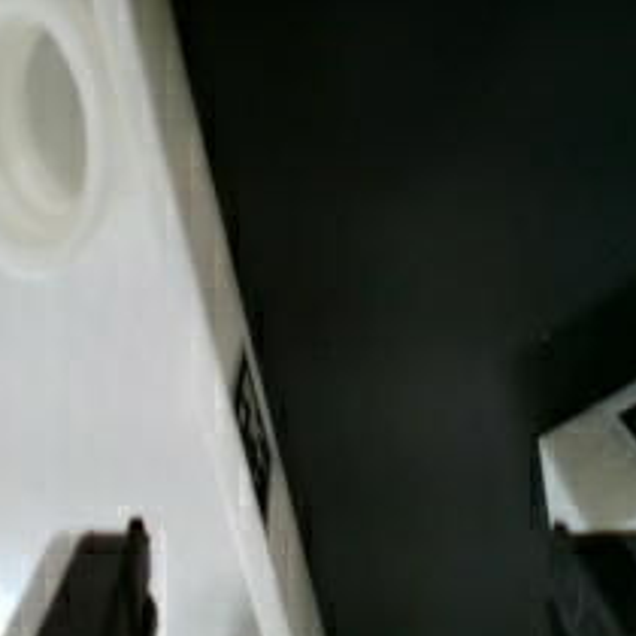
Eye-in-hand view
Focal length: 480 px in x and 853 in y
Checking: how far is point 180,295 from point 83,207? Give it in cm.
4 centimeters
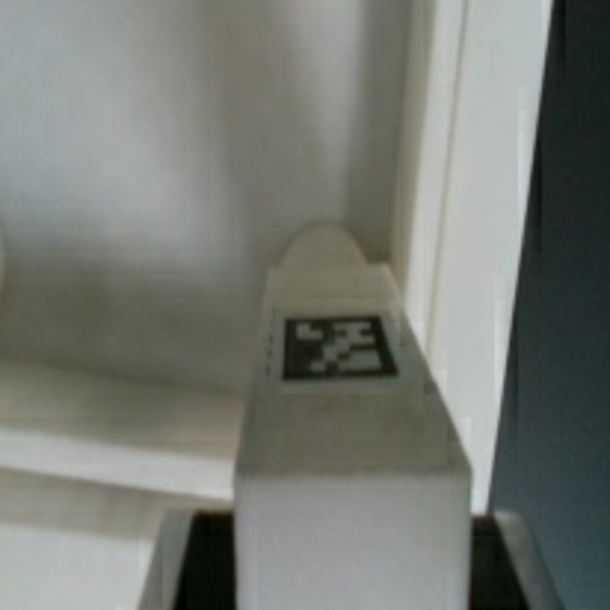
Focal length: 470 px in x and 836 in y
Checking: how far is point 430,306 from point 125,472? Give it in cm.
9 centimeters
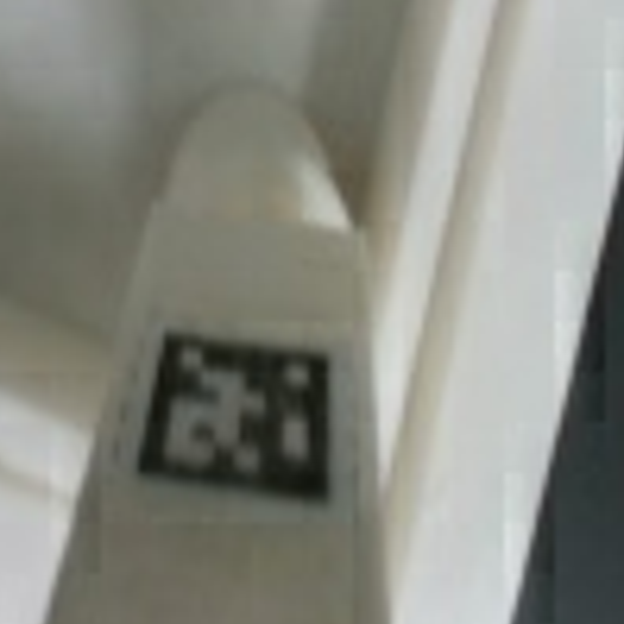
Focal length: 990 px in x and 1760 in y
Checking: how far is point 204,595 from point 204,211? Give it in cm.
5 centimeters
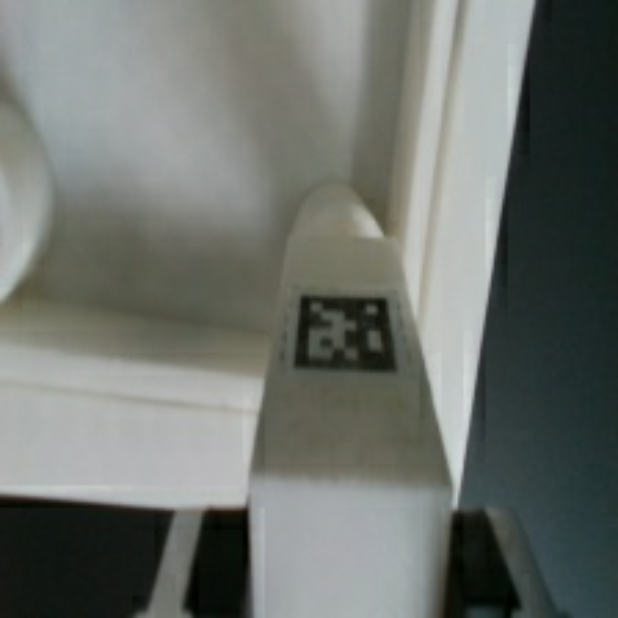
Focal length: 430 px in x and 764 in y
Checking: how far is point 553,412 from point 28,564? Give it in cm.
22 centimeters
